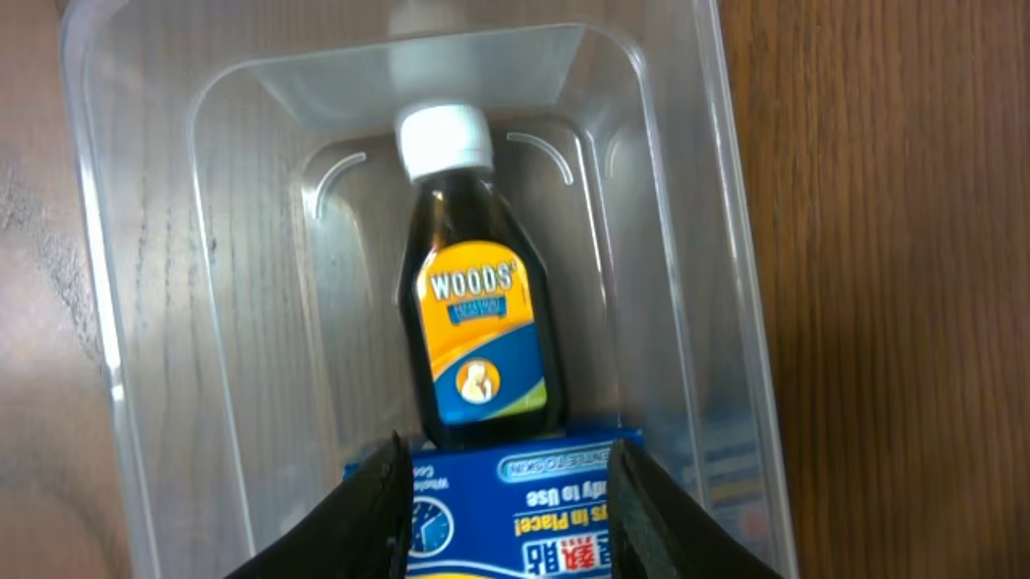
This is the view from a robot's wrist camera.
[request] If both sat the same distance from one lamp, which of the bottle @ (473, 275) or the white cap @ (441, 129) would cast the larger shadow?
[reply] the bottle
[request] Which would take more wrapping paper to cover completely, the white cap @ (441, 129) or the bottle @ (473, 275)?
[reply] the bottle
